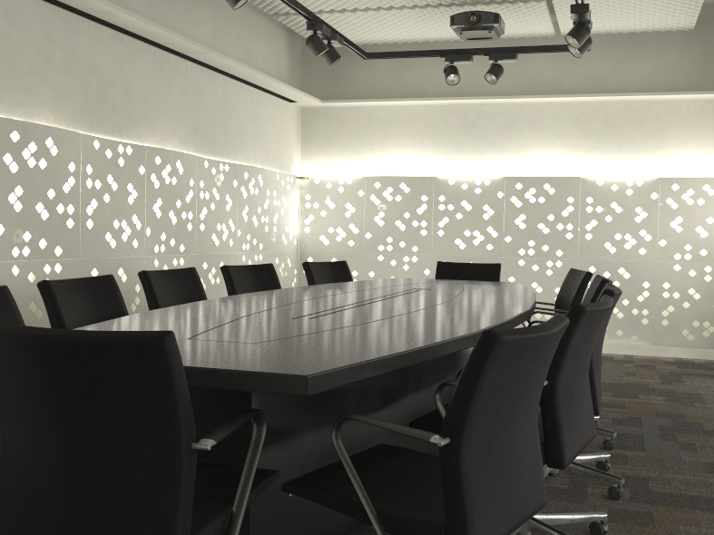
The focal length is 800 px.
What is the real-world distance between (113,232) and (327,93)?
3112mm

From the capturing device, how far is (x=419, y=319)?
2565 millimetres

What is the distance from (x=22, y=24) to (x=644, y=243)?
455 cm

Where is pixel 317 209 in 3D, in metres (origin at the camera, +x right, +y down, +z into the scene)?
(-0.34, -0.50, 7.00)

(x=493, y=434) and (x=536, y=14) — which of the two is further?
(x=536, y=14)

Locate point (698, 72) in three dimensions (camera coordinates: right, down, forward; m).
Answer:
(2.64, -1.51, 6.13)

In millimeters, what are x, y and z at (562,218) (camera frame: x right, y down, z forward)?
(1641, -387, 6350)

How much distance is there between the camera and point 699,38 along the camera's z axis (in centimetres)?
611

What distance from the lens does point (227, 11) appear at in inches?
228

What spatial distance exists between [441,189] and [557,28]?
1.60m

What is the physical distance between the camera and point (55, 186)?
404 cm

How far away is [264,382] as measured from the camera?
5.13 ft

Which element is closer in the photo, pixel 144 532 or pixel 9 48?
pixel 144 532

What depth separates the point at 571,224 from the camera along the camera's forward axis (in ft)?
20.8

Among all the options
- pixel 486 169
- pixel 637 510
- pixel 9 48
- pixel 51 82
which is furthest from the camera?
pixel 486 169

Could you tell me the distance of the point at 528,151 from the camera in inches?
258

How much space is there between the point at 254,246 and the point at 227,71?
1371 millimetres

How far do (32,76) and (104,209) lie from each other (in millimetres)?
796

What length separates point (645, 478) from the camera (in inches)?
122

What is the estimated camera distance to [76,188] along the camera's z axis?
419cm

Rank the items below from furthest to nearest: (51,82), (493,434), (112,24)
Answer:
(112,24), (51,82), (493,434)

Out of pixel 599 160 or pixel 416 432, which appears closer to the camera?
pixel 416 432

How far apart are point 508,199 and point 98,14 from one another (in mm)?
3512
